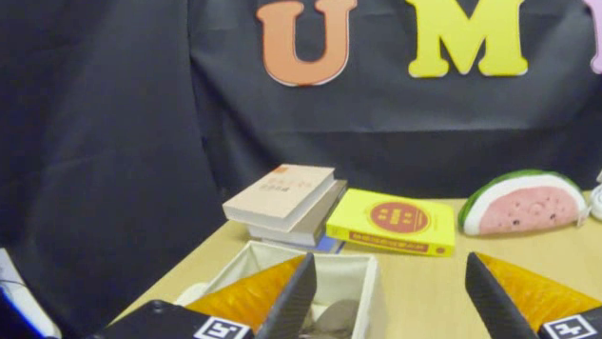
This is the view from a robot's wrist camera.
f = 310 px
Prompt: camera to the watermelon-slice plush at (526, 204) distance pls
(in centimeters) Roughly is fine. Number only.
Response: 52

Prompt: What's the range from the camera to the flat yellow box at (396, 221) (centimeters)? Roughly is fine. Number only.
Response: 63

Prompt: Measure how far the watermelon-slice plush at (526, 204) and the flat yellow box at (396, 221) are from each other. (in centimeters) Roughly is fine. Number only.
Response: 29

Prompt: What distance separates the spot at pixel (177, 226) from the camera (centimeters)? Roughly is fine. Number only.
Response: 106

